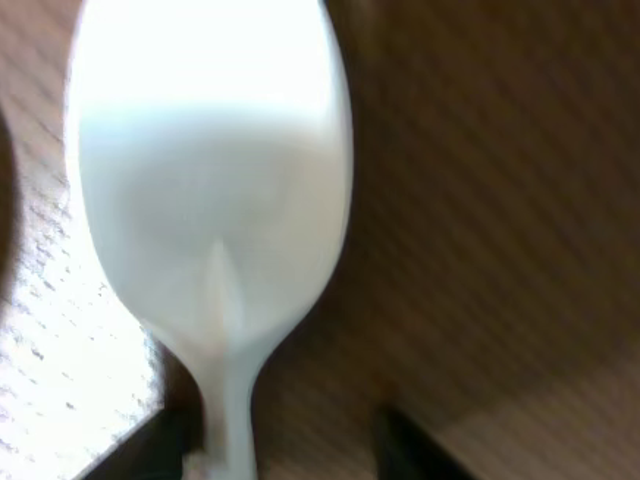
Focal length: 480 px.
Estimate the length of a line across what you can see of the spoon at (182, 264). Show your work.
Actual span ≈ 3.6 cm
Edge pixels: (102, 264), (333, 264)
Span in pixels = 333 - 102 = 231 px
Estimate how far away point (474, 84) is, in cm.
7.0
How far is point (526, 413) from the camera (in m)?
0.094
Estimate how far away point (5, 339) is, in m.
0.087
